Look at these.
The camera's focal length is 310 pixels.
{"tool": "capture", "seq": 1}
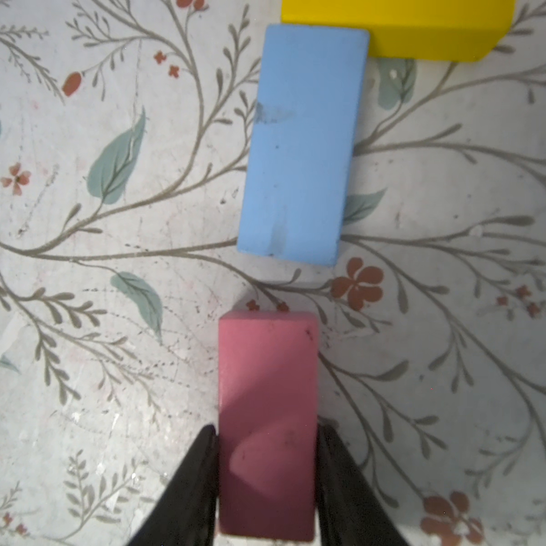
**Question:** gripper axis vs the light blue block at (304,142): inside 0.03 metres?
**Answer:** No.

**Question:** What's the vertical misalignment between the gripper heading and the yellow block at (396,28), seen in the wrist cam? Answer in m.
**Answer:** 0.105 metres up.

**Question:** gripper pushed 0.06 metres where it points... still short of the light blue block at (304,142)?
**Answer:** No.

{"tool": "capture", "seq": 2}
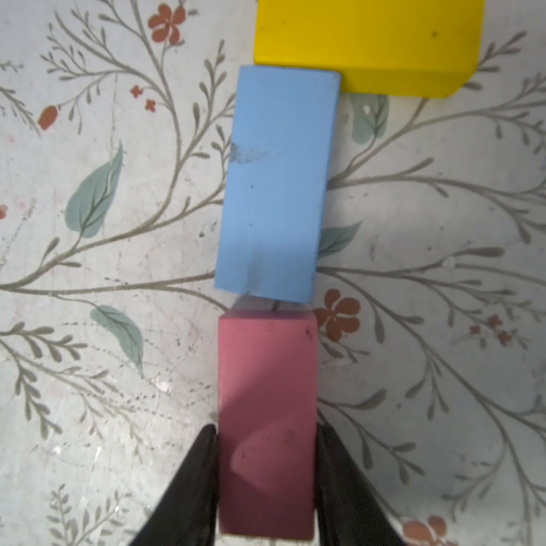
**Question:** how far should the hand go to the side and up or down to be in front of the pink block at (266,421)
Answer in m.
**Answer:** 0.002 metres left; 0.012 metres up.

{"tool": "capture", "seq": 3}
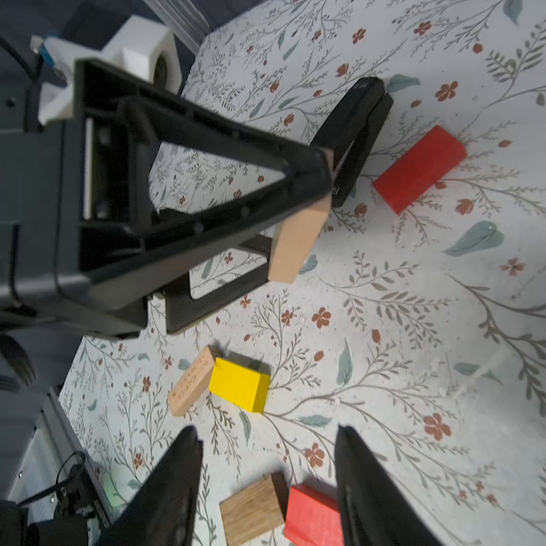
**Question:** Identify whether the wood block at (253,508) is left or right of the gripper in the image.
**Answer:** Left.

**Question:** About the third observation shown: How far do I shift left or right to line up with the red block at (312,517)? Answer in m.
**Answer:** 0.027 metres right.

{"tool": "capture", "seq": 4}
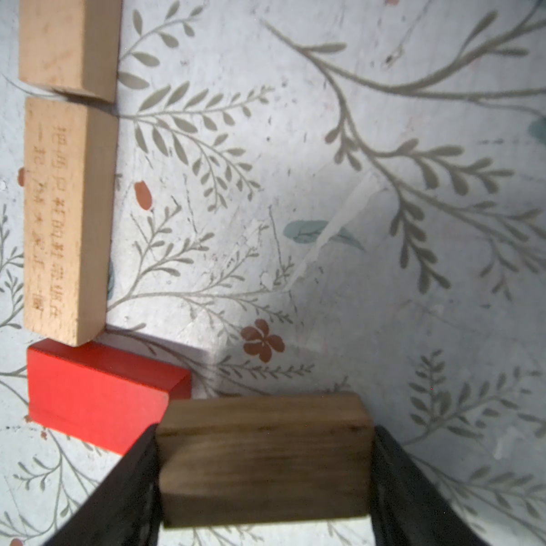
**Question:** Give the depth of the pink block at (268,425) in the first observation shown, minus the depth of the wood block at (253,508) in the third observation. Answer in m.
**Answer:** -0.138 metres.

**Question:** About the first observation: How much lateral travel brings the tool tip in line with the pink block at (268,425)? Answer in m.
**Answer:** 0.001 metres left.

